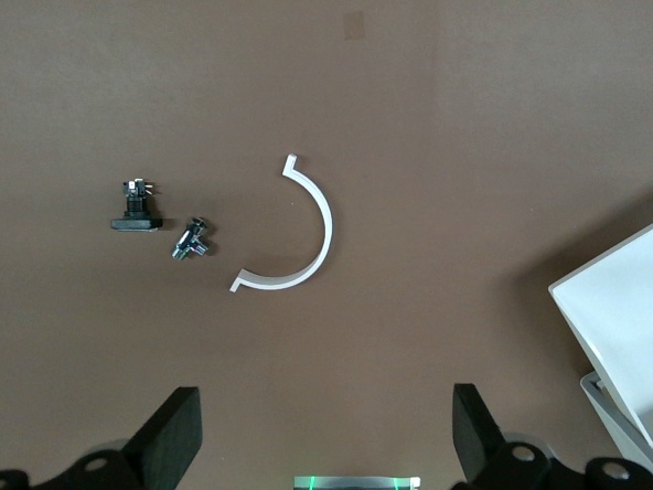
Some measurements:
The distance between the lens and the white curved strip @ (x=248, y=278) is 22 in.
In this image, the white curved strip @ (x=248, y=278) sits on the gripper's left.
